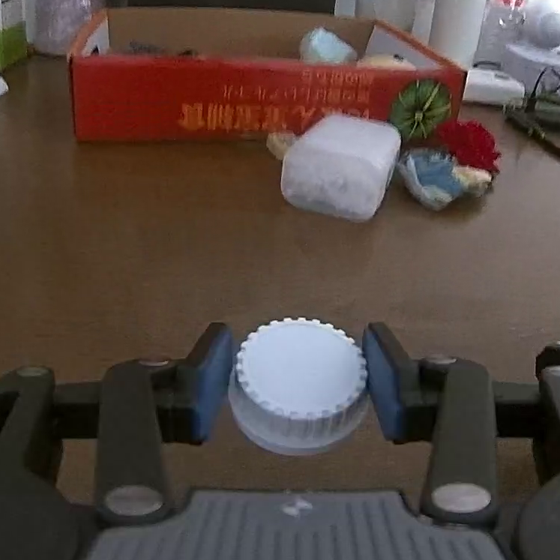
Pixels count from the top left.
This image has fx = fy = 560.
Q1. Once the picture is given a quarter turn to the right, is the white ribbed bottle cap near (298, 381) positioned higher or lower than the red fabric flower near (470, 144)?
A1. higher

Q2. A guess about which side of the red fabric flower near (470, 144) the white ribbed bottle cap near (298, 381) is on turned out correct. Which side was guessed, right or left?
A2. left

